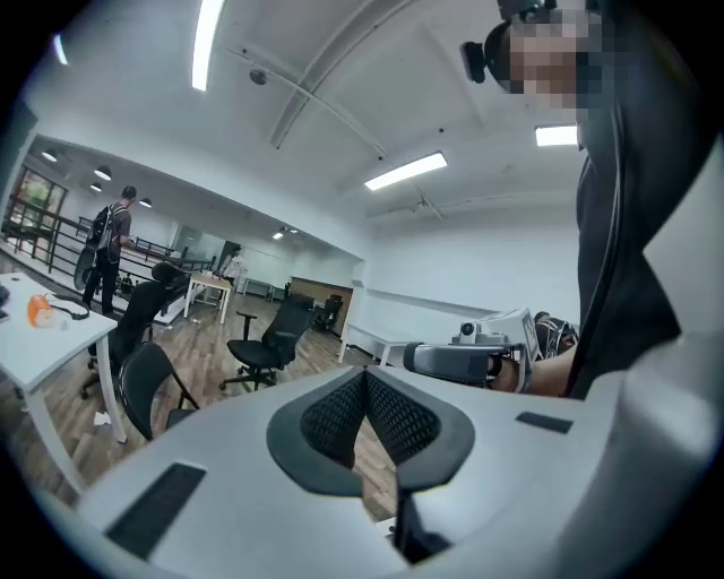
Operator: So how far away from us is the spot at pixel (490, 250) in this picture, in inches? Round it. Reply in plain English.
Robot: Measured from the camera, the spot at pixel (490, 250) is 90 in away.
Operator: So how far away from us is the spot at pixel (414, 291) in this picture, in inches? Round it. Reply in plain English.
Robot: Measured from the camera, the spot at pixel (414, 291) is 125 in away.
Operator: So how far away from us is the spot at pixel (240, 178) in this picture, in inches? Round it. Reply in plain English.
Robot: Measured from the camera, the spot at pixel (240, 178) is 85 in away.
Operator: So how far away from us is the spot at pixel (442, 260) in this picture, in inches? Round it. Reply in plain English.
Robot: Measured from the camera, the spot at pixel (442, 260) is 113 in away.
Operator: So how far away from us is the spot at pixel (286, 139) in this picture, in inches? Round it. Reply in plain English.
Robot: Measured from the camera, the spot at pixel (286, 139) is 87 in away.
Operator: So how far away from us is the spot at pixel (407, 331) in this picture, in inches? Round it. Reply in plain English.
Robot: Measured from the camera, the spot at pixel (407, 331) is 123 in away.
